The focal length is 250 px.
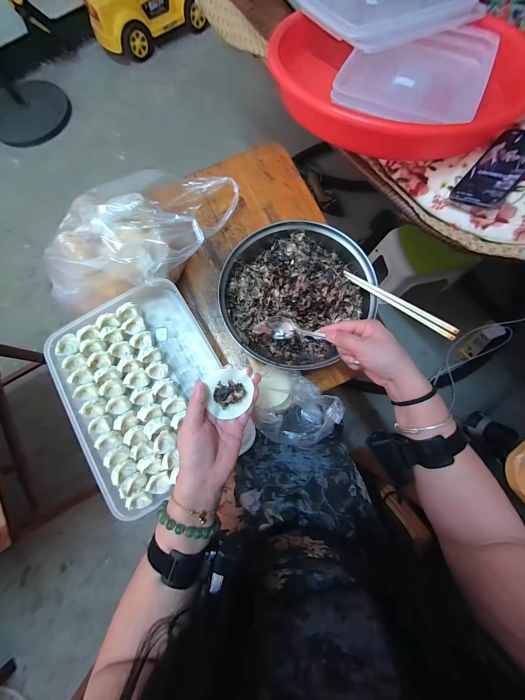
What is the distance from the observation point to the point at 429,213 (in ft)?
1.630

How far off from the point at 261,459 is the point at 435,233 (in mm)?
555

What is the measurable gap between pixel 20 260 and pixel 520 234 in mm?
1726

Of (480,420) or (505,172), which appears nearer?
(505,172)

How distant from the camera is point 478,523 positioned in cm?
28.8

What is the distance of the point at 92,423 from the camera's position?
421 millimetres

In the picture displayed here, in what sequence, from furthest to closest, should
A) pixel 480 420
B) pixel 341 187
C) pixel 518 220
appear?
1. pixel 341 187
2. pixel 480 420
3. pixel 518 220

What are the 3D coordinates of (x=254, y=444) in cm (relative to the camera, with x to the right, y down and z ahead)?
(-1.5, 17.9, 48.0)

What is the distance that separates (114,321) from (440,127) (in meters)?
0.679

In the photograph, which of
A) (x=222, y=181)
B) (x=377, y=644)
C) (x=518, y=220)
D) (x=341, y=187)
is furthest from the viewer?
(x=341, y=187)

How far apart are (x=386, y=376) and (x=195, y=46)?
1.933 metres

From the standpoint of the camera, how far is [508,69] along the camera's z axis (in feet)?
1.573

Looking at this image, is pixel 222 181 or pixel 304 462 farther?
pixel 222 181

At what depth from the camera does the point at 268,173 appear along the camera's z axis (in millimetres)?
583

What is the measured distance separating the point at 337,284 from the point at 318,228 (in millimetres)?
111

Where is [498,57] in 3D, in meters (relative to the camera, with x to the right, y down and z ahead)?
(0.460, -0.570, 0.494)

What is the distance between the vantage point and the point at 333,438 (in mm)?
502

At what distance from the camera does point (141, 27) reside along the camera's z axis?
4.046ft

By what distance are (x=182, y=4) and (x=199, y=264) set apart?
1703mm

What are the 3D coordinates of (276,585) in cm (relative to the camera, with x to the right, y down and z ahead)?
(1.7, 29.3, 31.6)

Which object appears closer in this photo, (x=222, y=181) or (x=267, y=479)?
(x=267, y=479)

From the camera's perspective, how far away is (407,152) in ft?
1.619

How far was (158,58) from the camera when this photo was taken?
1303 millimetres
